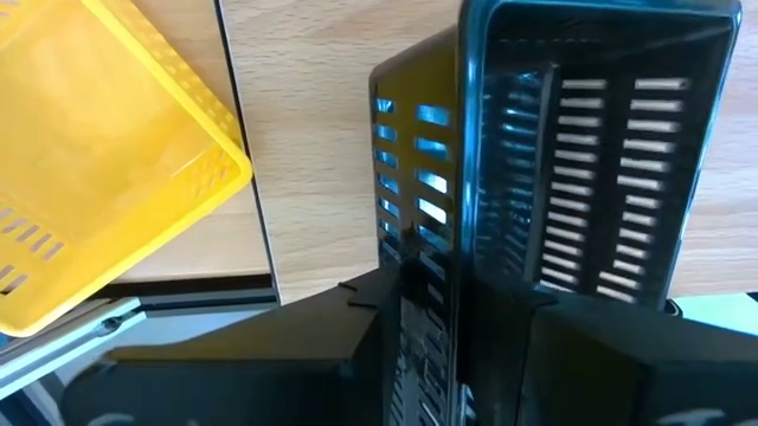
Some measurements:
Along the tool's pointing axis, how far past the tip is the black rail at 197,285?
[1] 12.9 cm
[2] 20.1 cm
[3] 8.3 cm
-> [1]
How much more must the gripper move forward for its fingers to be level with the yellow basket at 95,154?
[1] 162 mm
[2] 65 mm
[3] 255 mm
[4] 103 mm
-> [4]
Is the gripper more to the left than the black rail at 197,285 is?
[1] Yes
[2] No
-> [2]
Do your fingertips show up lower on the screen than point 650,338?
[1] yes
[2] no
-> [2]
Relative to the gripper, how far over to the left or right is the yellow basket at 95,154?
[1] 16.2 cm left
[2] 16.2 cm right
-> [1]
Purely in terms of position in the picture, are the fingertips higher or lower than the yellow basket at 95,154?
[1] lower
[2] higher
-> [1]
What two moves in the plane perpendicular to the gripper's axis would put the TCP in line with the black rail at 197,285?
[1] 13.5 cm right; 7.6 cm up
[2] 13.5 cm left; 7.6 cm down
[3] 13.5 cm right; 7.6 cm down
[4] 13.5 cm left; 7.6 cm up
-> [2]
